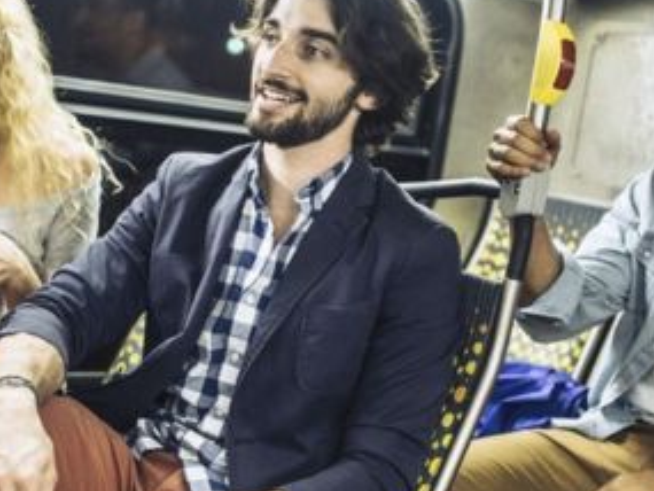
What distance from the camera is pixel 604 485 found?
297cm

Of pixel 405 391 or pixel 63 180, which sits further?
pixel 63 180

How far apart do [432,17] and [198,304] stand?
2443 mm

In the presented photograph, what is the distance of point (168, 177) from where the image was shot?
8.71 feet

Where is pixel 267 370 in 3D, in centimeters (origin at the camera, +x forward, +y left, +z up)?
(235, 11, -22)

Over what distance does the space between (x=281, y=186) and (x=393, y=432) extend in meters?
0.55

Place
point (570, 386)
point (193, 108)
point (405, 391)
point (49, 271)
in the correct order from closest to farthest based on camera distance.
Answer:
point (405, 391) < point (49, 271) < point (570, 386) < point (193, 108)

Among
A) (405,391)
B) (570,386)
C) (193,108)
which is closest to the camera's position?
(405,391)

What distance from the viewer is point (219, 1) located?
4.23m

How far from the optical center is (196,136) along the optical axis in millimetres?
4169

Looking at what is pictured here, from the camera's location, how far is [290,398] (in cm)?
234

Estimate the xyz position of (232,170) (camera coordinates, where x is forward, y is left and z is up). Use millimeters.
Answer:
(2664, 188, 149)

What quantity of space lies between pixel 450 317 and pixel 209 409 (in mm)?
477

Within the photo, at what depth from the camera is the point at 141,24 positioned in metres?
4.07

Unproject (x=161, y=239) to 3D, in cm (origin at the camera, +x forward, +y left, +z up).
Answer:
(258, 32, 1)

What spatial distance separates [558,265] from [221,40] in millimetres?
1686

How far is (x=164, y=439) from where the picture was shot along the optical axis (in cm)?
249

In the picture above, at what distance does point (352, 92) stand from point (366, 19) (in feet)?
0.51

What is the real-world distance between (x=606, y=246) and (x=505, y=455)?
584 mm

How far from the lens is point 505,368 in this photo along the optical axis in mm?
3702

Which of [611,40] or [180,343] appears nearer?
[180,343]

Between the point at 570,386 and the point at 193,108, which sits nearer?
the point at 570,386

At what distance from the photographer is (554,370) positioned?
12.3 ft
